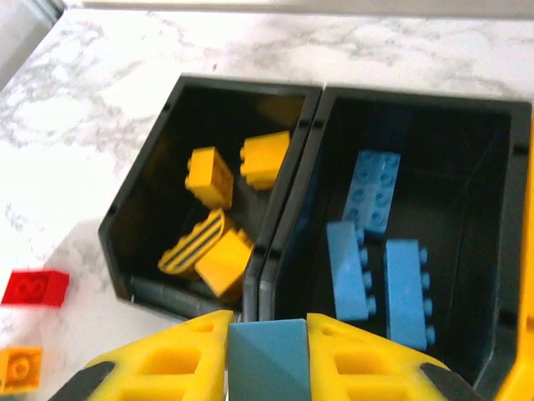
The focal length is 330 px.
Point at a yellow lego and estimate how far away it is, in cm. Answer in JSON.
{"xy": [262, 152], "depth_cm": 26.9}
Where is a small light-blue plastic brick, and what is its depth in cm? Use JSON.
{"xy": [409, 309], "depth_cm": 19.5}
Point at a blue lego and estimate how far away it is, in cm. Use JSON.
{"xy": [268, 359], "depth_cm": 7.0}
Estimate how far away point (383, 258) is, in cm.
23.4
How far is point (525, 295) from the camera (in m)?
0.146
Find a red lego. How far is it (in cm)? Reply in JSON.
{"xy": [39, 287], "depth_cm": 28.9}
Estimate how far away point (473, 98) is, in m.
0.193
